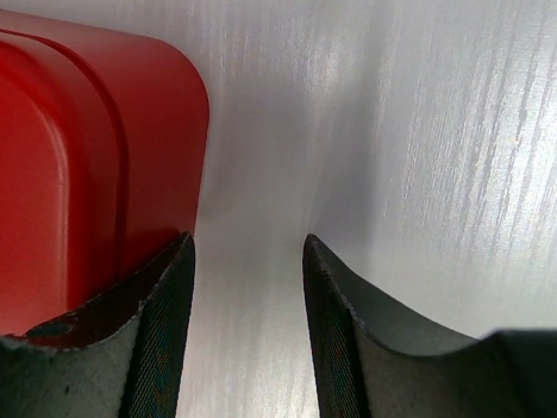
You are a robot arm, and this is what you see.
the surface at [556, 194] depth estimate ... 132 mm.
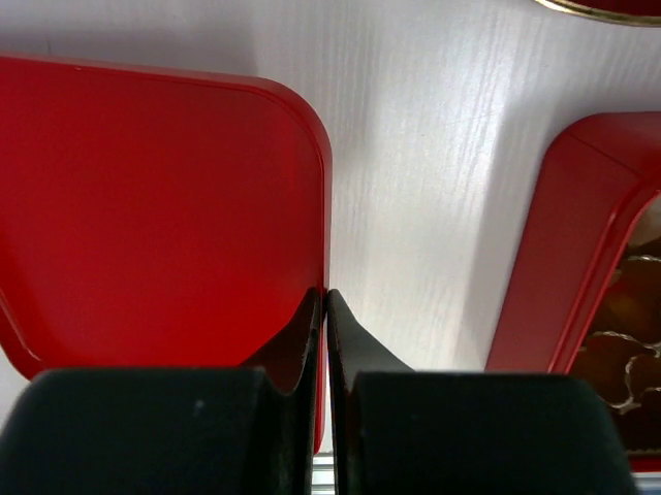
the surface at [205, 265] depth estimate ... 177 mm.
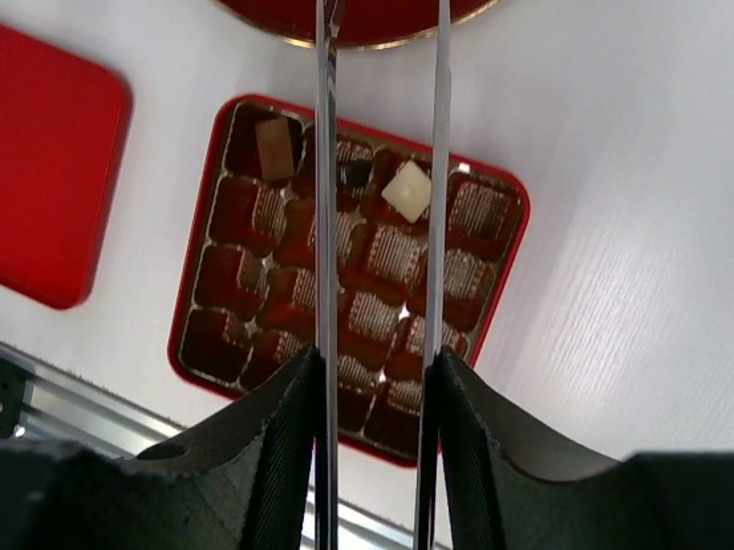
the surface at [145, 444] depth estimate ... 421 mm.
